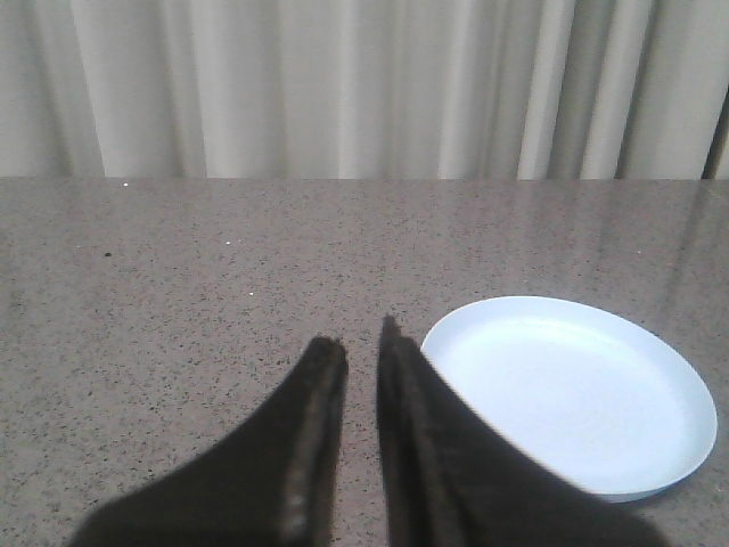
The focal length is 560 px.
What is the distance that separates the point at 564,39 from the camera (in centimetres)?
66.0

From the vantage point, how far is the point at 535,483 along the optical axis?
0.068 m

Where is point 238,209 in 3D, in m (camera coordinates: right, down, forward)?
(-0.149, -0.046, 0.655)

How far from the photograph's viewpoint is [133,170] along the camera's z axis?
2.423 ft

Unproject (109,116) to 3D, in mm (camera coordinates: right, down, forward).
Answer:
(-317, -163, 698)

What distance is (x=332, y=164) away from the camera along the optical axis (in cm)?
74.4

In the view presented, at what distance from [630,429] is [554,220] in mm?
313

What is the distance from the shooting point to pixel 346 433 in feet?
1.151

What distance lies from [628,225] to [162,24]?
59.0 centimetres

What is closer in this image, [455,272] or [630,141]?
[455,272]

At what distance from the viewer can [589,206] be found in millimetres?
662

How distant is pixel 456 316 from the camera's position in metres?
0.434

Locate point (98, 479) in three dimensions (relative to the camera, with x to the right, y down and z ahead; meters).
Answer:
(-0.152, 0.131, 0.320)

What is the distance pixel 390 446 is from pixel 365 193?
0.607m

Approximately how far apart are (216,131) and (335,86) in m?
0.162

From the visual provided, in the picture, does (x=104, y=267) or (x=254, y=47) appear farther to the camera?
(x=254, y=47)

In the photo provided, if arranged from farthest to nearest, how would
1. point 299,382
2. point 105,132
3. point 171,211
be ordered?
1. point 105,132
2. point 171,211
3. point 299,382

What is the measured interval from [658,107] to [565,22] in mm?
186

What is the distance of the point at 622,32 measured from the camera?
66.2 centimetres

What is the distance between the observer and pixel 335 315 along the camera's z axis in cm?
46.6

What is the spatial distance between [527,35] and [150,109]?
1.559ft

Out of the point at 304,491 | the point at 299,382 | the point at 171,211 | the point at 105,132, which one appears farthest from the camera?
the point at 105,132
